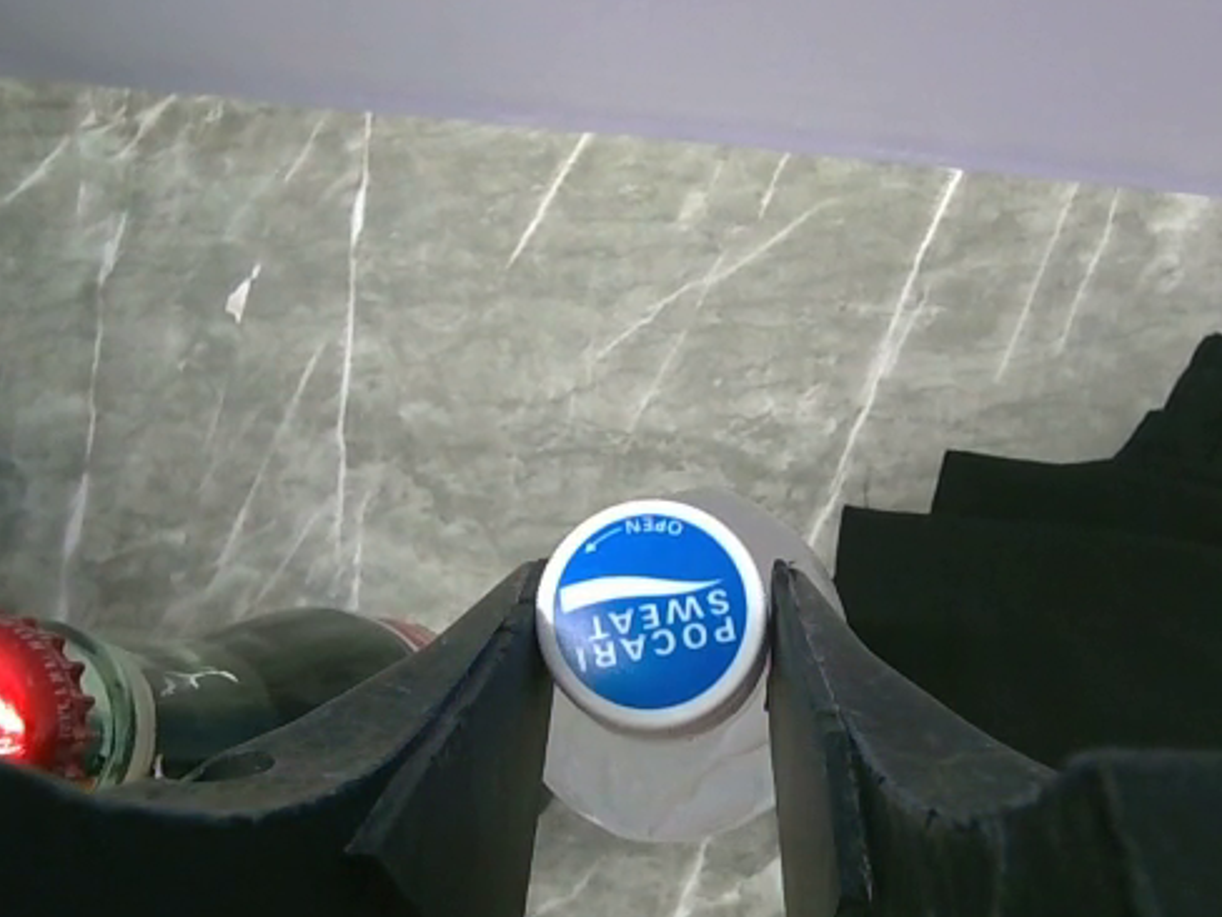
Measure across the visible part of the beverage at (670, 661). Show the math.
Real span ≈ 2.9 cm
Edges: (539, 620), (763, 691)
Apparent span = √((763 - 539)² + (691 - 620)²) = 235 px
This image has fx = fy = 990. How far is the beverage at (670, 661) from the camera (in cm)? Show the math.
Distance = focal length · real span / apparent span = 990 · 2.9 / 235 = 12.2 cm
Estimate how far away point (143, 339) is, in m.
0.38
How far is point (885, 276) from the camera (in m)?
0.38
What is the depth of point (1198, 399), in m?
0.32
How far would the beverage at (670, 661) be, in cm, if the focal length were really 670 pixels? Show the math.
Distance = focal length · real span / apparent span = 670 · 2.9 / 235 = 8.3 cm
